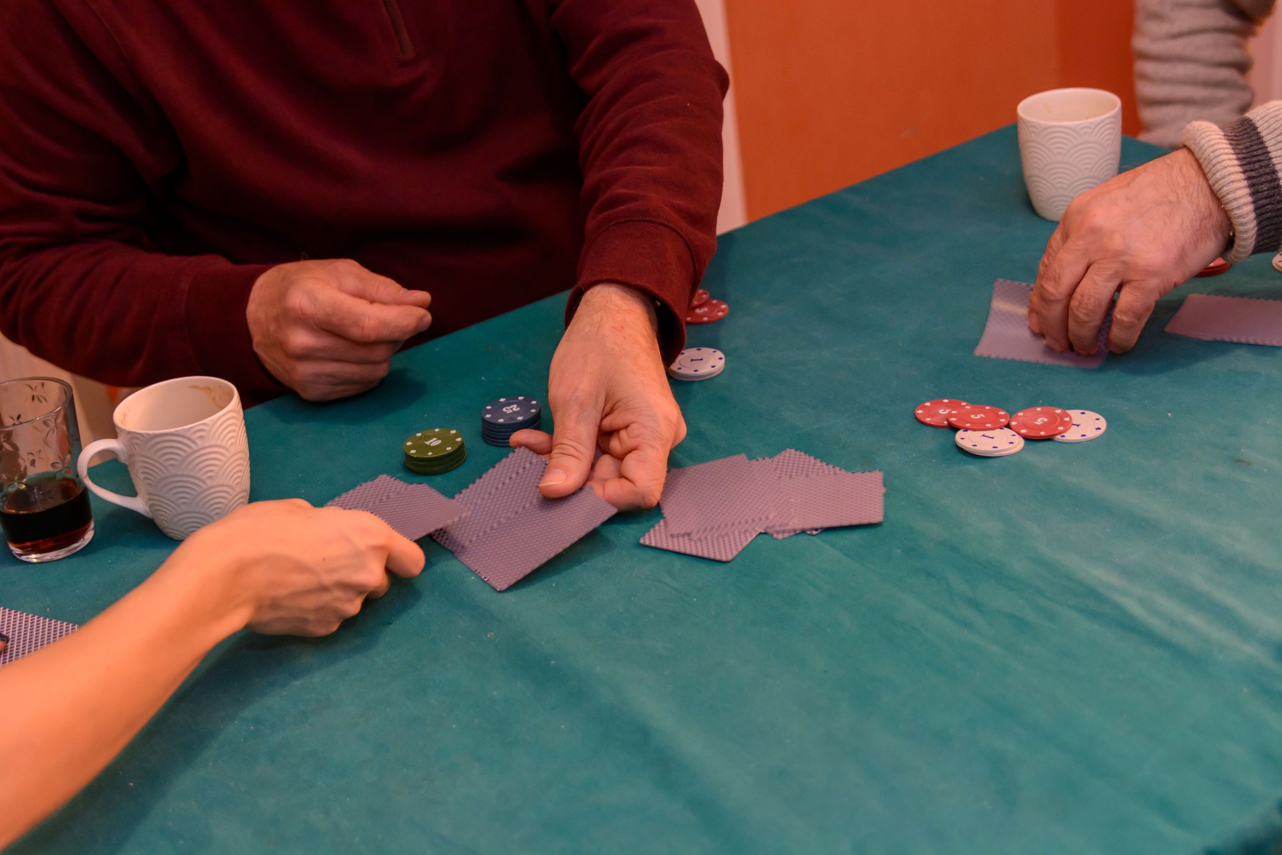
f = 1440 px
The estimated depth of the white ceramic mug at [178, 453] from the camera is eighty-four centimetres.
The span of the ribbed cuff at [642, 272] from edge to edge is nine centimetres.
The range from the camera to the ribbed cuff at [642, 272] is ninety-five centimetres.
